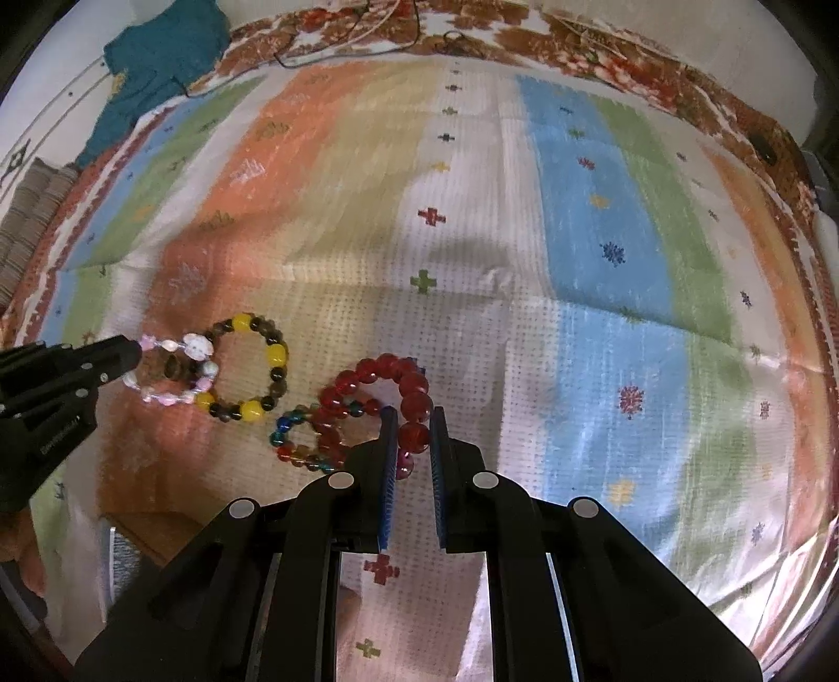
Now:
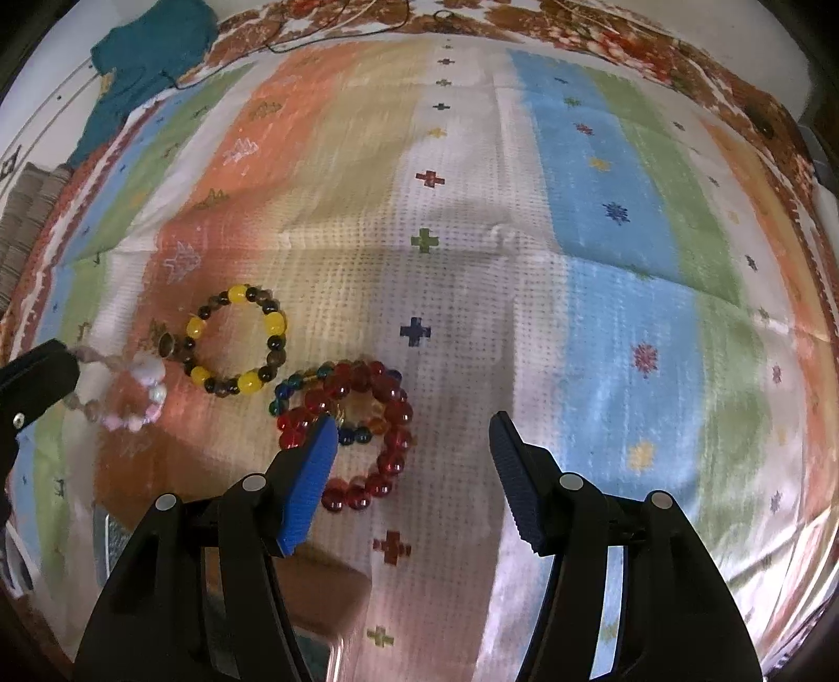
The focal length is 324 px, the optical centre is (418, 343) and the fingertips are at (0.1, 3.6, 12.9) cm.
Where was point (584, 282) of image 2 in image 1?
[575, 327]
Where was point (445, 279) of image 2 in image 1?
[441, 321]
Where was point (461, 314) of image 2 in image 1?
[454, 356]
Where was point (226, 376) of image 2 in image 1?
[230, 402]
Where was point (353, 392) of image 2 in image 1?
[350, 427]
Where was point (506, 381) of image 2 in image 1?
[494, 422]
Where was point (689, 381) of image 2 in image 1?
[674, 421]
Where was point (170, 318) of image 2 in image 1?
[174, 339]
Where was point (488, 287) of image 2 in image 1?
[482, 331]
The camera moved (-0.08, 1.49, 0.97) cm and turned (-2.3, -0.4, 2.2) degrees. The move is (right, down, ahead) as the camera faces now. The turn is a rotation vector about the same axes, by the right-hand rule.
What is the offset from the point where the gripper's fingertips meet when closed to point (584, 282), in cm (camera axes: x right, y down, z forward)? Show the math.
In image 1: (575, 327)
Lens distortion: too large to triangulate
Estimated depth ≈ 17.2 cm
Right of the camera ≈ 9.9 cm
Down from the camera ≈ -3.6 cm
From the fingertips = (right, down, depth) - fingertips = (9.9, -3.6, 17.2) - (0.1, 3.6, 12.9) = (9.8, -7.2, 4.3) cm
Is that point where the fingertips would close? no
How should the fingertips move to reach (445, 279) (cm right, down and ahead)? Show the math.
In image 1: (441, 321)
Lens distortion: small
Without the rotation = (441, 321) rotated by (2.3, 0.4, -2.2) degrees = (442, 307)
Parallax in y = 307 - 279 = 28 px
Pixels from centre = 307 - 343 = -36 px
Depth = (focal length × move down - pixels from centre × move ahead) / parallax = (324 × 1.49 - (-36) × 0.97) / 28 = (482.76 - (-34.92)) / 28 = 517.68 / 28 = 18.5 cm
Right of the camera = (x - centre x) × depth / focal length = (445 - 418) × 18.5 / 324 = 1.5 cm
Down from the camera = (y - centre y) × depth / focal length = (279 - 343) × 18.5 / 324 = -3.7 cm
From the fingertips = (right, down, depth) - fingertips = (1.5, -3.7, 18.5) - (0.1, 3.6, 12.9) = (1.4, -7.3, 5.6) cm
Is that point where the fingertips would close? no
